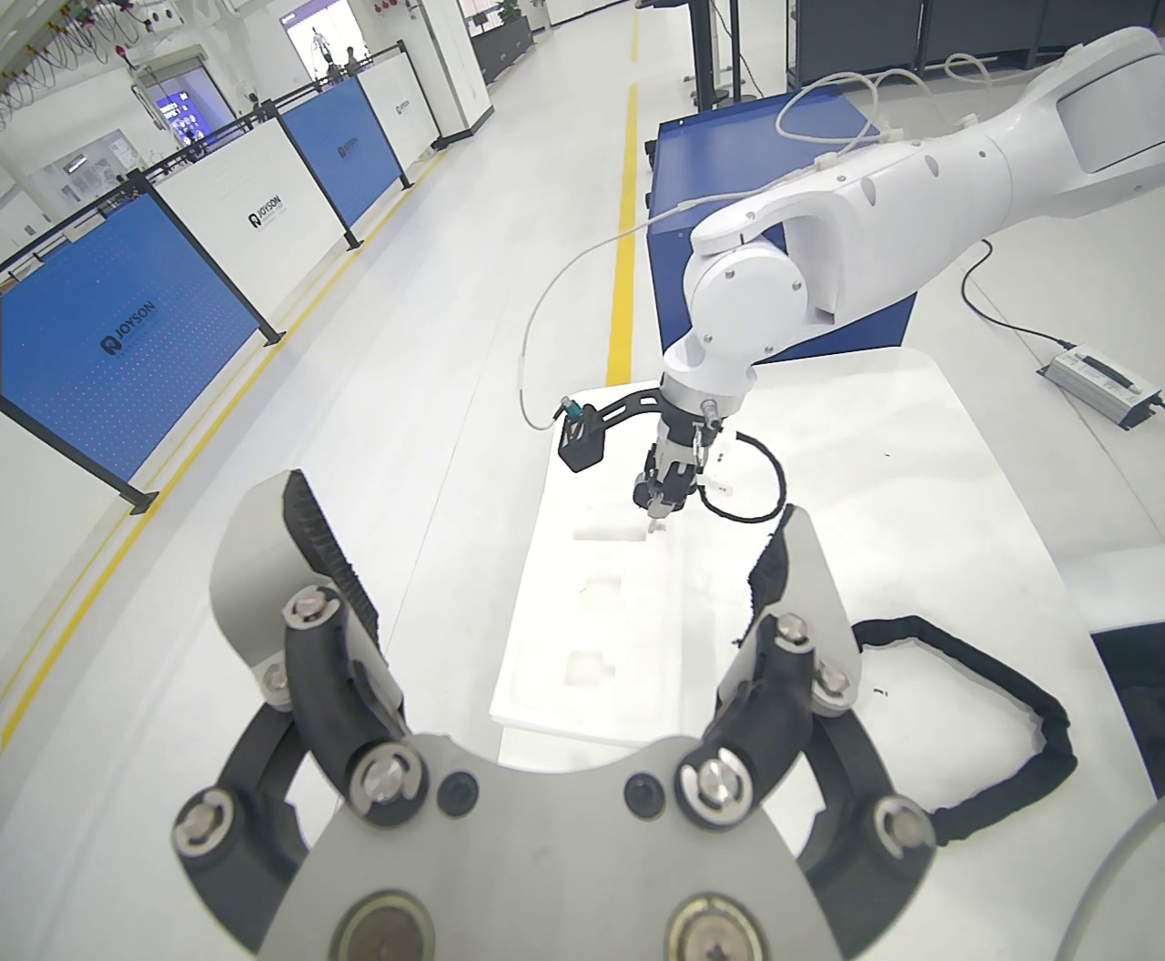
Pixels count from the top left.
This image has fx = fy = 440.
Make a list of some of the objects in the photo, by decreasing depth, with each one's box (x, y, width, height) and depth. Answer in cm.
- display screen: [156, 90, 55, 53]; 442.6 cm
- white partition panel: [359, 54, 81, 114]; 436.3 cm
- blue partition panel: [283, 80, 119, 148]; 365.2 cm
- white partition panel: [157, 121, 186, 196]; 292.4 cm
- blue partition panel: [0, 197, 256, 283]; 210.2 cm

